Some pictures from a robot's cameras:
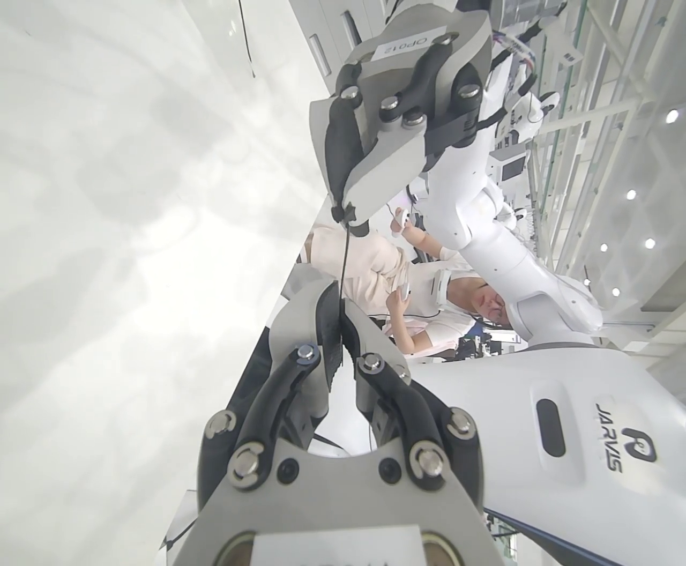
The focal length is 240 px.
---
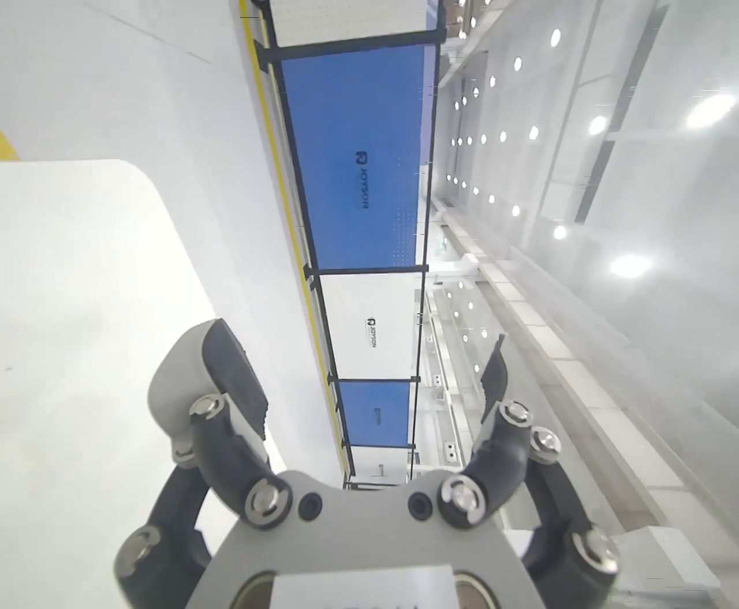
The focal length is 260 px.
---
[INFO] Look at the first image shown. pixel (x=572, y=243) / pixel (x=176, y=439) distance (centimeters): 581
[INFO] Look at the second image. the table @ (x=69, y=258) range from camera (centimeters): 15
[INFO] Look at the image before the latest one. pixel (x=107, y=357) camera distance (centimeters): 22
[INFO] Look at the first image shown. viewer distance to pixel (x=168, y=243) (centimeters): 26
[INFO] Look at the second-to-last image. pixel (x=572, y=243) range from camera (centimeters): 410
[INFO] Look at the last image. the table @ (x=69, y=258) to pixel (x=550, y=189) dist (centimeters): 506
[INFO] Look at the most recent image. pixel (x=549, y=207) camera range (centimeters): 389
